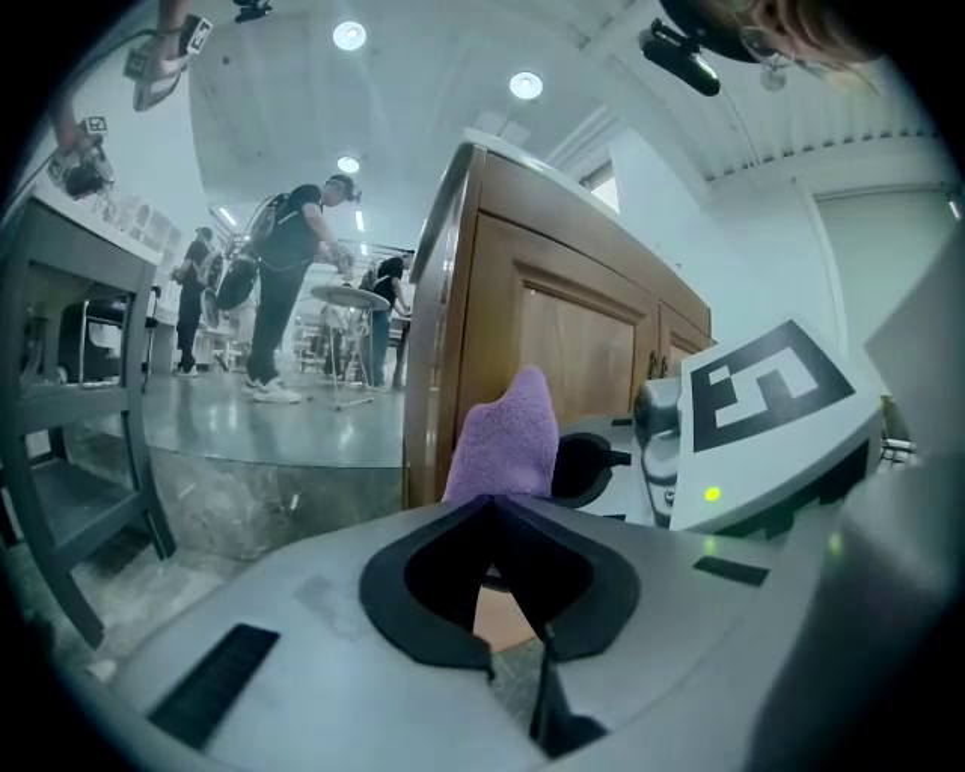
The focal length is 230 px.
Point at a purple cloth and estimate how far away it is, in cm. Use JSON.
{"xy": [507, 444], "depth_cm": 12.8}
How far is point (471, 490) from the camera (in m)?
0.125
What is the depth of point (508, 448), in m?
0.127
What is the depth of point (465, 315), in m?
0.161
